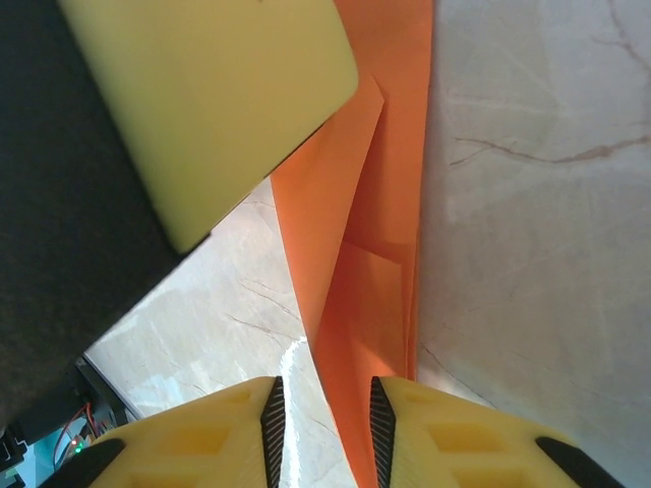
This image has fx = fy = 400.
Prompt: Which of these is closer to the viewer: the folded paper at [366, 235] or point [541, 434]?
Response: point [541, 434]

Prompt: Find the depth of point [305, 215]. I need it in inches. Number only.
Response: 4.3

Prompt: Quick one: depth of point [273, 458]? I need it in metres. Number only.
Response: 0.080

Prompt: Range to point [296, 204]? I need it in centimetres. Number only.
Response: 10.9

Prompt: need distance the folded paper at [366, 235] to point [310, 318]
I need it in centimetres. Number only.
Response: 3.6

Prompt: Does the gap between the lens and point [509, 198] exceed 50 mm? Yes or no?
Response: yes

